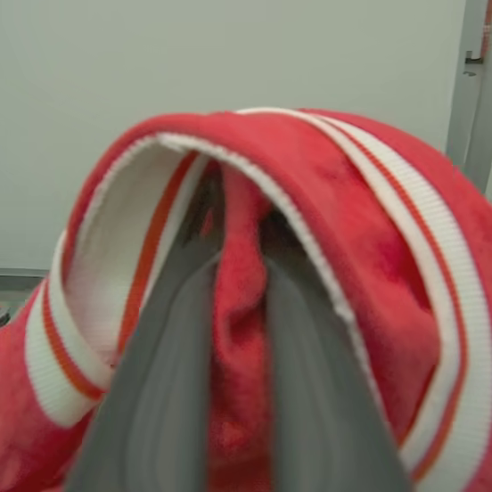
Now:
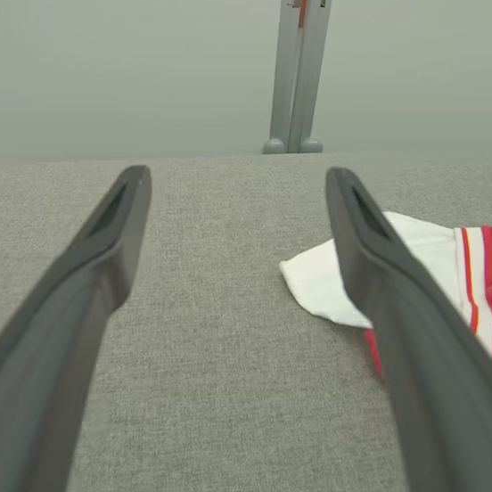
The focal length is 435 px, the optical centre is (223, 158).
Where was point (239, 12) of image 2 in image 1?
[410, 79]
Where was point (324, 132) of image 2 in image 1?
out of view
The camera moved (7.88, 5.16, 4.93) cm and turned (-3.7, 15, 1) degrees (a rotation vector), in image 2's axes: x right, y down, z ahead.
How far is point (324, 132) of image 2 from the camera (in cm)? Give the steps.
Match in image 1: out of view, so can't triangulate
Depth ≈ 76.7 cm
